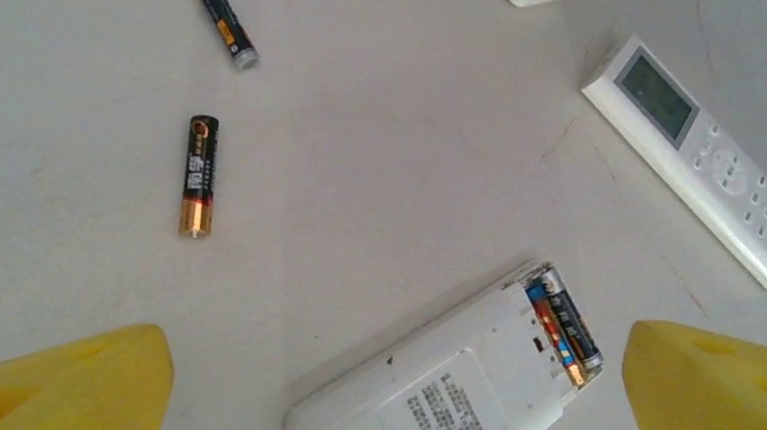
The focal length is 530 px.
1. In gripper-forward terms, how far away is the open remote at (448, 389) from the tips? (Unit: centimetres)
Around 5.7 centimeters to go.
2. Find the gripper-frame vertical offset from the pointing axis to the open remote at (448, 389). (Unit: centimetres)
It's 7.8 centimeters down.
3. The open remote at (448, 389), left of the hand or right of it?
Right, no doubt.
